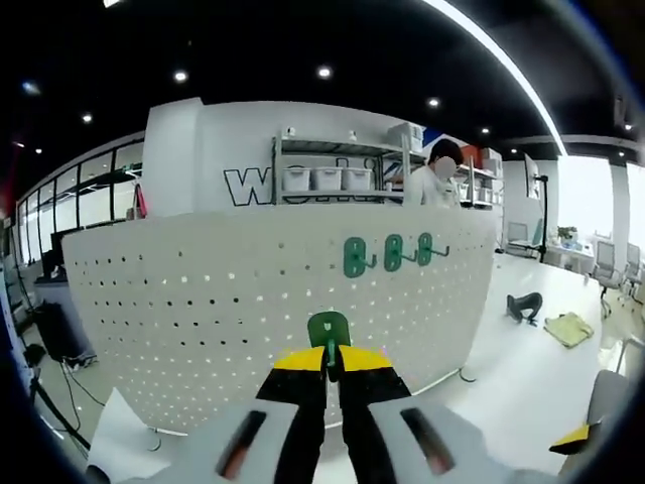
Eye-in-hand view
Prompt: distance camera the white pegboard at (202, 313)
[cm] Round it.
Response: ~19 centimeters.

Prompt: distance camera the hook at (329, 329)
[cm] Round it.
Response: ~12 centimeters.

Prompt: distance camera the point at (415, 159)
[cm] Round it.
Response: ~263 centimeters.

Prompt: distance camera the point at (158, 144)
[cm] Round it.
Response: ~166 centimeters.

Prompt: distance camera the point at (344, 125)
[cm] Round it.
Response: ~263 centimeters.

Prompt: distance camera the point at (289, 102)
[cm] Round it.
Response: ~232 centimeters.

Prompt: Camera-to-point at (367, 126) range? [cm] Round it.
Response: ~275 centimeters.

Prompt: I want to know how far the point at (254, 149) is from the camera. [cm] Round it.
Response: ~229 centimeters.

